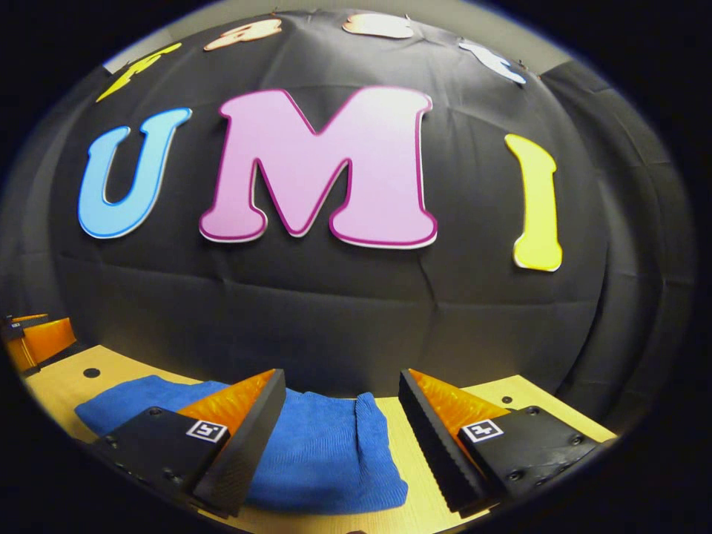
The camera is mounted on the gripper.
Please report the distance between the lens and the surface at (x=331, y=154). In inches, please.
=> About 11.6 inches from the camera.
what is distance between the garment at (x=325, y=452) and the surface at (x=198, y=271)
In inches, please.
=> Around 13.8 inches, point to point.
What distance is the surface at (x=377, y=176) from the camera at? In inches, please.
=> That's 12.0 inches.
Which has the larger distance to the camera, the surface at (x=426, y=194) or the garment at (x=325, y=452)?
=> The farther one is the surface at (x=426, y=194).
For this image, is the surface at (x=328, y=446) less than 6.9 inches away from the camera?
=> No.
